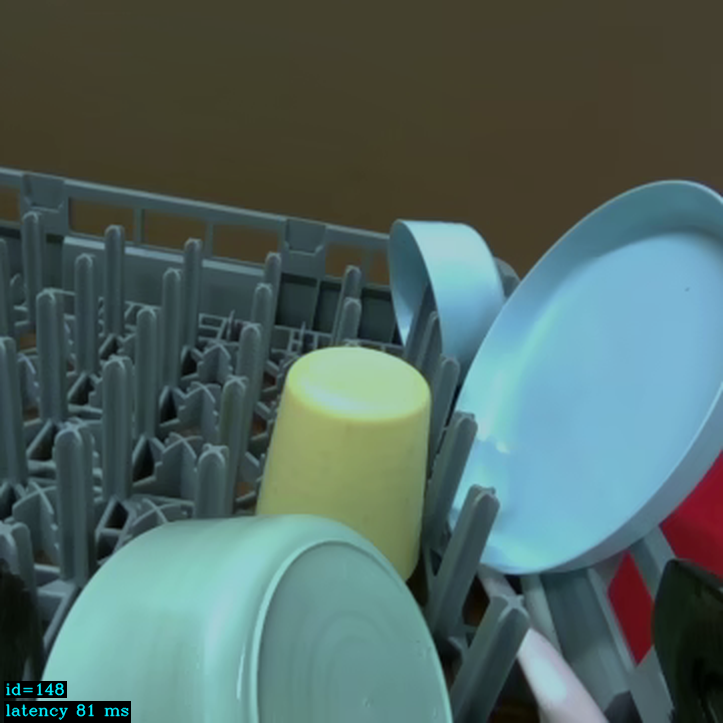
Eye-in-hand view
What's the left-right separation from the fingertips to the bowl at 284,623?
1.3 centimeters left.

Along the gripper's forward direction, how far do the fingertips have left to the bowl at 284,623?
3.8 centimeters.

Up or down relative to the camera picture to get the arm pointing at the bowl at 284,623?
Down.

